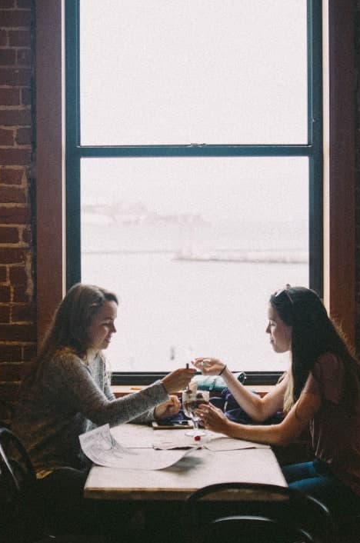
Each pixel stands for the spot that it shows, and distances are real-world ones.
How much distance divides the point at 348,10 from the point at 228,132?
74cm

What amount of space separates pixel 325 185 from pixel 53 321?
4.50ft

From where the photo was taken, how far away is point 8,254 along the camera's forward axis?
3.71 meters

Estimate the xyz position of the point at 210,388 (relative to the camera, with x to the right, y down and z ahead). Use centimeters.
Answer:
(13, 50, 356)

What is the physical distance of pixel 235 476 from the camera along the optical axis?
2.57 m

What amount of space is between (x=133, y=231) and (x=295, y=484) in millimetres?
1446

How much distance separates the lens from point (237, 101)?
3.87 meters

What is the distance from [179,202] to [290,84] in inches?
29.3

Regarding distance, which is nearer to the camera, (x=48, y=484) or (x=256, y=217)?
(x=48, y=484)

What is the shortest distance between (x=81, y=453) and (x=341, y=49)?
206cm

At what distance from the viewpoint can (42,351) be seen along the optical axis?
335cm

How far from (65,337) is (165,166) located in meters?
1.01

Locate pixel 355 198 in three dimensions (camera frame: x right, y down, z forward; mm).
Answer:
(778, -324, 3706)

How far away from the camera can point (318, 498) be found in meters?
2.93

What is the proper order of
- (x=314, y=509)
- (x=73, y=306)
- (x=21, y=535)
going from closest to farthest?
(x=314, y=509)
(x=21, y=535)
(x=73, y=306)

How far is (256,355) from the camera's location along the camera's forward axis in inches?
153

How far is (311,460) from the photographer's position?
12.2ft

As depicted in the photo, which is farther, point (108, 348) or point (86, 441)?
point (108, 348)

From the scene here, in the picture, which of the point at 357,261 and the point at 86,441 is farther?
the point at 357,261

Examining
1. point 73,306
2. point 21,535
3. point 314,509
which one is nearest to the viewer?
point 314,509

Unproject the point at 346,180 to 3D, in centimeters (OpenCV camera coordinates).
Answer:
(73, -40, 369)

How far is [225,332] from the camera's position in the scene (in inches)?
154

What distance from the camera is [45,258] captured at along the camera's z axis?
12.1 ft
